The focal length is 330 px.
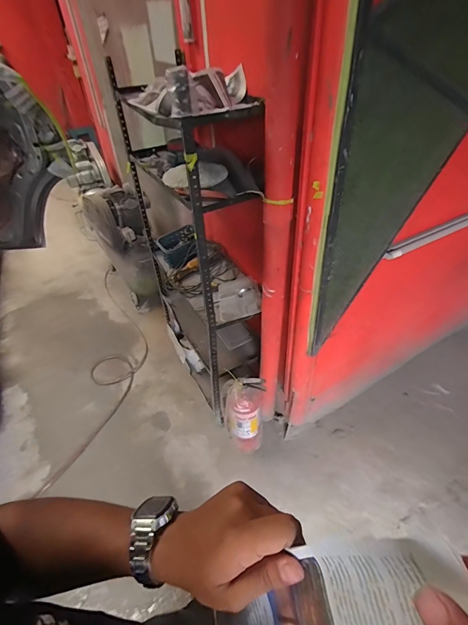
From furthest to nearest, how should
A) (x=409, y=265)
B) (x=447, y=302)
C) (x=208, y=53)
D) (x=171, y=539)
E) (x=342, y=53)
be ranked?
(x=447, y=302) → (x=409, y=265) → (x=208, y=53) → (x=342, y=53) → (x=171, y=539)

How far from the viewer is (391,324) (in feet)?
5.42

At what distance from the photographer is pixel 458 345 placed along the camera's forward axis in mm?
2071

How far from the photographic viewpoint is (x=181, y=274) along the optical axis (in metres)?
1.68

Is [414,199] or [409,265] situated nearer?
[414,199]

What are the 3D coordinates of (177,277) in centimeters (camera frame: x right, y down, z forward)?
(-28.5, -17.8, 166.1)

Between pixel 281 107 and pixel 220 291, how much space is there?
0.81m

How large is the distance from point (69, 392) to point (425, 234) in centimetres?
201.6

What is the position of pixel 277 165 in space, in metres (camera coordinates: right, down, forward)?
(0.125, -0.417, 0.933)

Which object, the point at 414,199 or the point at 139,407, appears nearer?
the point at 414,199

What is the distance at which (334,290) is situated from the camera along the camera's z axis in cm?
113.4

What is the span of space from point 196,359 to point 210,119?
4.548 feet

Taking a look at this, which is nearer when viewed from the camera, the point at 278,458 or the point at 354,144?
the point at 354,144

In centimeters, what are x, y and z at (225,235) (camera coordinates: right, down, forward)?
(-4.8, -43.4, 184.4)

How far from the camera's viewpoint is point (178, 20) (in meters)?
1.25

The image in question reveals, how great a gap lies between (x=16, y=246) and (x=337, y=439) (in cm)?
238.4

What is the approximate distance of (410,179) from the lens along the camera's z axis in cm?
99.6

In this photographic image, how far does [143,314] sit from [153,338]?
1.297 feet

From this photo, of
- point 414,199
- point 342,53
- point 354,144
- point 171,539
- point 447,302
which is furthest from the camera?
point 447,302

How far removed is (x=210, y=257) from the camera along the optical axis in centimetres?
171.6

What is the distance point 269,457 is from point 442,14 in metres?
1.69

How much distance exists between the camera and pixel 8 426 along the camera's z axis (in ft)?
5.71

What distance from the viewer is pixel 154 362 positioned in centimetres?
206.9
